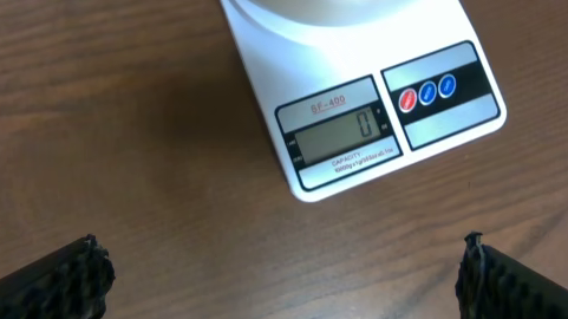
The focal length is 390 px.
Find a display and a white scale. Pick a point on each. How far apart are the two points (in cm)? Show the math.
Display: pixel (346, 131), depth ≈ 24.0 cm
White scale: pixel (377, 92), depth ≈ 24.4 cm
Gap in the image plane ≈ 3.2 cm
Depth gap = 24.4 - 24.0 = 0.4 cm
Total distance = √(gap in the image plane² + depth gap²) = √(3.2² + 0.4²) = 3.2 cm
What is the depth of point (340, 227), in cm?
24.3
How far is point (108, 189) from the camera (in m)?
0.241
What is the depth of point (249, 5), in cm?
23.1
